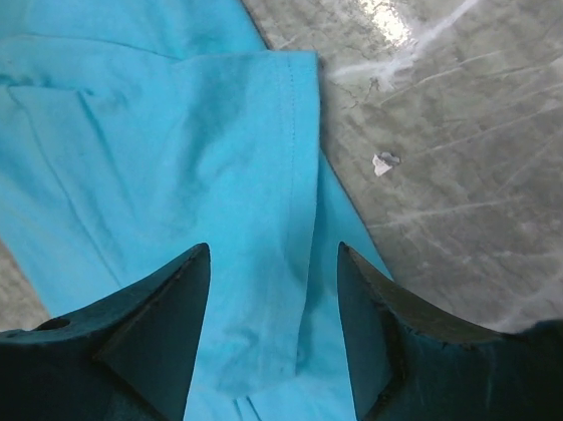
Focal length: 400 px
What's the z-distance of point x=436, y=345 from the camera? I need it in millimeters. A rough figure will do.
=> about 56 millimetres
Which is nearer to the camera, would you say: point x=241, y=369 or point x=204, y=6?
=> point x=204, y=6
Is point x=512, y=190 more remote from the camera than point x=63, y=37? Yes or no?
=> no
camera to point x=337, y=360 distance pls
I need it in millimeters. A rough figure will do.
=> about 213 millimetres
camera to point x=138, y=297 distance pls
I need it in millimeters. A rough figure will do.
=> about 93 millimetres
